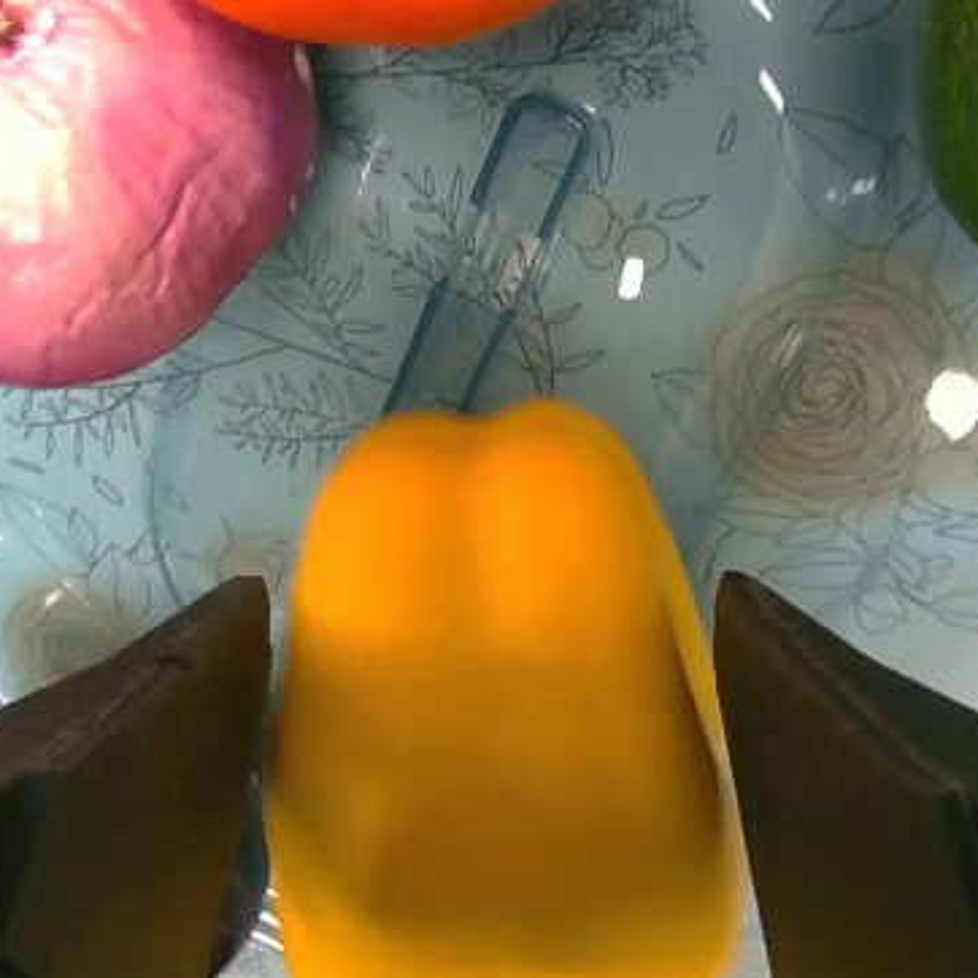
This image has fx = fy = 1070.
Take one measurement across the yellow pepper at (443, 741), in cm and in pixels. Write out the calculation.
Actual span ≈ 6.1 cm
Edges: (273, 761), (716, 711)
Apparent span = √((716 − 273)² + (761 − 711)²) = 446 px
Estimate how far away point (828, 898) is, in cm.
9.9
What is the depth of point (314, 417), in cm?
19.8
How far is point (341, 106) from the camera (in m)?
0.17
